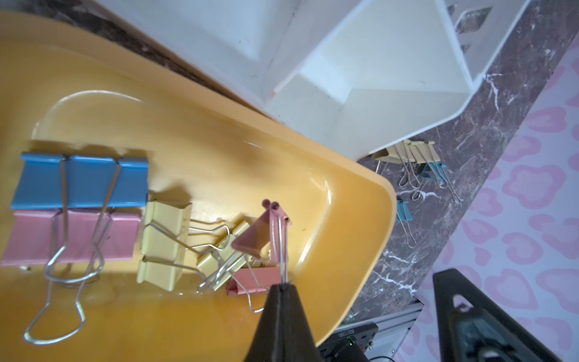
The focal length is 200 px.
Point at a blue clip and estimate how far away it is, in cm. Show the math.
Pixel: (89, 171)
Edge pixels: (79, 156), (79, 207)
Span in the image = 207 - 156 = 51 px
Physical span: about 2.6 cm
Depth = focal length * physical span / span in the image = 200 * 2.6 / 51 = 10.2 cm
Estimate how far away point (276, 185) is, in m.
0.18
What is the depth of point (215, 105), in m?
0.07
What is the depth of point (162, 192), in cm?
13.5
